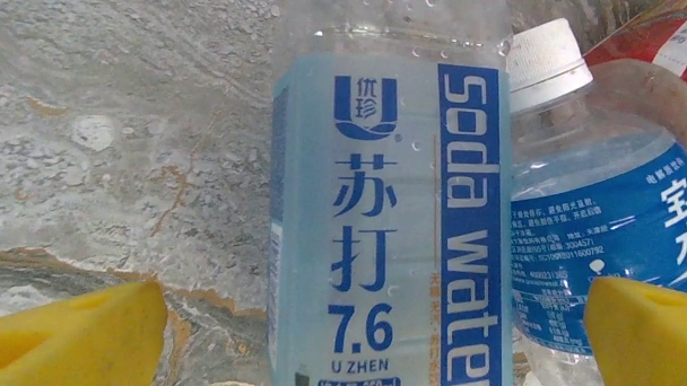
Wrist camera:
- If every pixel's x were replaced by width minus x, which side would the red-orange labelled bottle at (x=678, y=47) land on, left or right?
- Left
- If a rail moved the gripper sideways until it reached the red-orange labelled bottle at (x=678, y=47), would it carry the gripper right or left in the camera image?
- Right
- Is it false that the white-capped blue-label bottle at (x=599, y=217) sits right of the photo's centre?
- No
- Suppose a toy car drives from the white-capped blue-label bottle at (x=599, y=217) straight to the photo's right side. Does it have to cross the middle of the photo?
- No
